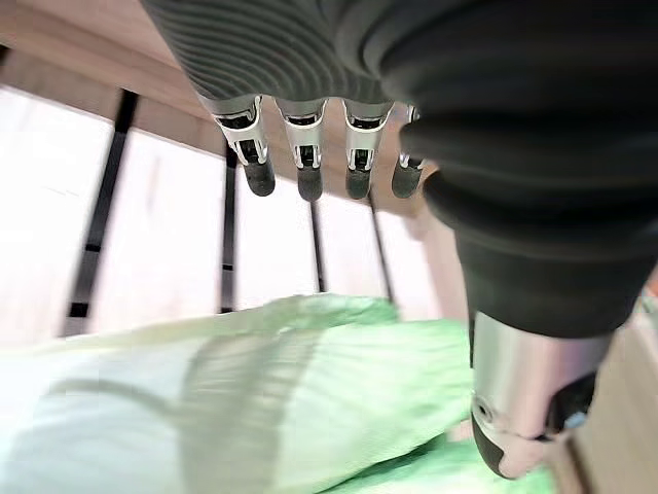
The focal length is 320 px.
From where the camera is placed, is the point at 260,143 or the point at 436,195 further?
the point at 260,143

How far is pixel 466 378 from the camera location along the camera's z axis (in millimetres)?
185

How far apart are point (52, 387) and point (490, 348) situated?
0.190m

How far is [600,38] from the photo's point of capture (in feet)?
0.120

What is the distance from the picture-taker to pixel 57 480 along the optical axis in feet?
0.450

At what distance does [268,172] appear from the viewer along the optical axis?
16.4cm

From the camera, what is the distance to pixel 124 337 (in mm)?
171

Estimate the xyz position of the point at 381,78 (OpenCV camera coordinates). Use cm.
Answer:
(0.9, -3.5, 6.1)

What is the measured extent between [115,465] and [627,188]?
0.659 ft

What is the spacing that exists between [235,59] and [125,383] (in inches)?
6.36

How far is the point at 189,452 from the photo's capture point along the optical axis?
0.500ft

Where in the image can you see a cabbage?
(258, 391)

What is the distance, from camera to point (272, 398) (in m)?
0.167

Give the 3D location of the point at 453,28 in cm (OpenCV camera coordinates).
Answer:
(1.6, -3.2, 4.3)

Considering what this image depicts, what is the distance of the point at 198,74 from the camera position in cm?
8.3

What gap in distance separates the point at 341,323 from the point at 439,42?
180 mm

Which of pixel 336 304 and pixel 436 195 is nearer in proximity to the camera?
pixel 436 195
